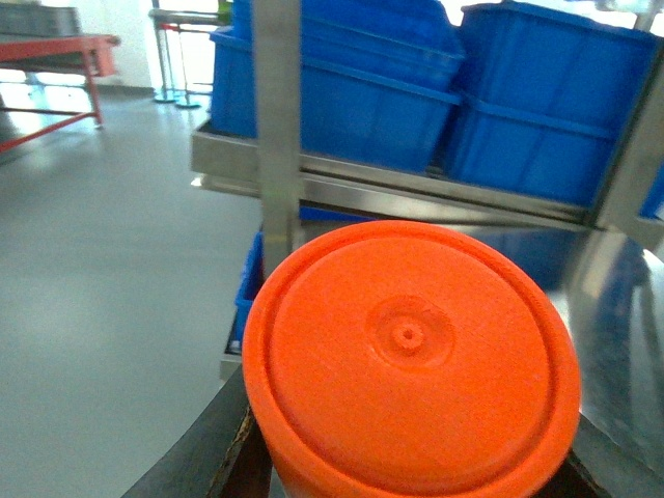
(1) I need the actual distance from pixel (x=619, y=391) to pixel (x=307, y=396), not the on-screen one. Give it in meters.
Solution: 0.506 m
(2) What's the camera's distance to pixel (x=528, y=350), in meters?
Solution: 0.066 m
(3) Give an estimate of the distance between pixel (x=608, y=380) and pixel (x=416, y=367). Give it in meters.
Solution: 0.502 m
